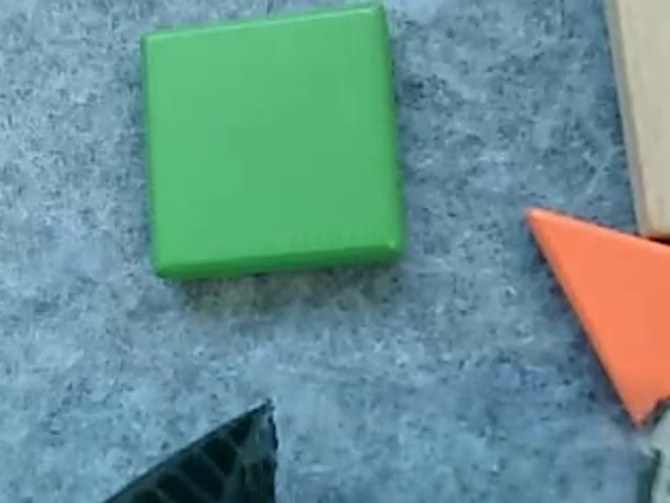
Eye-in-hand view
Can I get the width of the green square?
Answer:
~3.4 centimeters.
